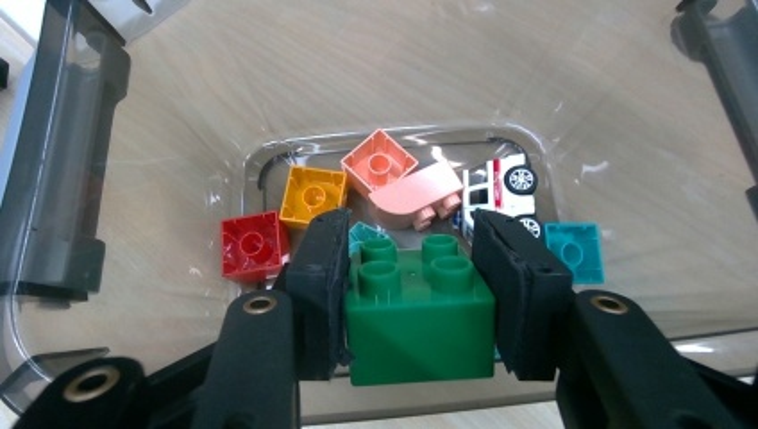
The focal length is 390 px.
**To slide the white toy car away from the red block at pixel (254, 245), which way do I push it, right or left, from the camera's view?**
Right

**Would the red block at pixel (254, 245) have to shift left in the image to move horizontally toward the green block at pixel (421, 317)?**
No

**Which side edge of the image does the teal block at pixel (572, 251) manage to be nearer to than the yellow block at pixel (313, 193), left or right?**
Right

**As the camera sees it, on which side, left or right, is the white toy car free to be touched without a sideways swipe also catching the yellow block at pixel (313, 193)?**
Right

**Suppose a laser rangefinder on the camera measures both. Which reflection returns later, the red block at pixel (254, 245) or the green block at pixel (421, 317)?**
The red block

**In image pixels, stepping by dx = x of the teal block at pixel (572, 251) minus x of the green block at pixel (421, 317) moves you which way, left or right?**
Right

